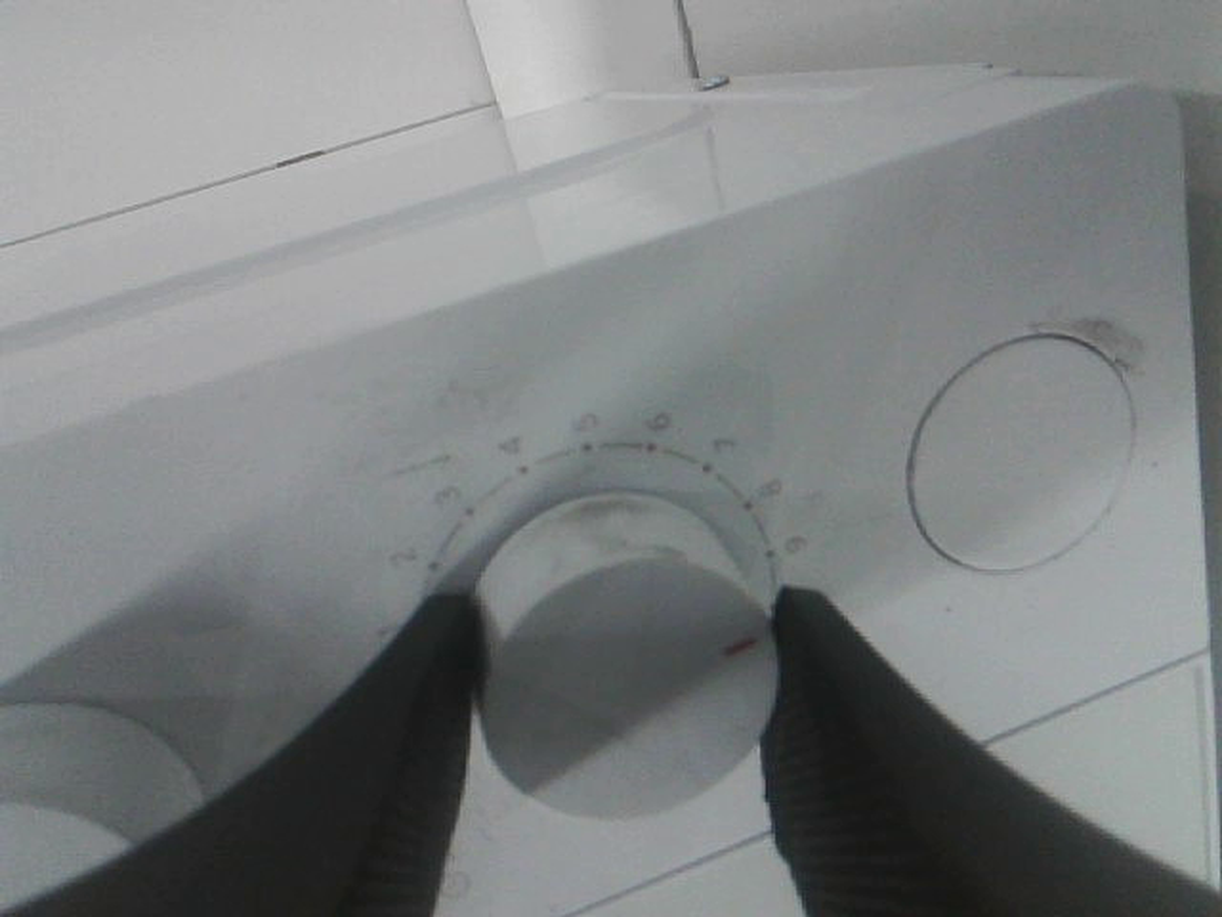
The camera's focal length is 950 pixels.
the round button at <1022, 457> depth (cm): 13.5
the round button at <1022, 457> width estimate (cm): 3.5
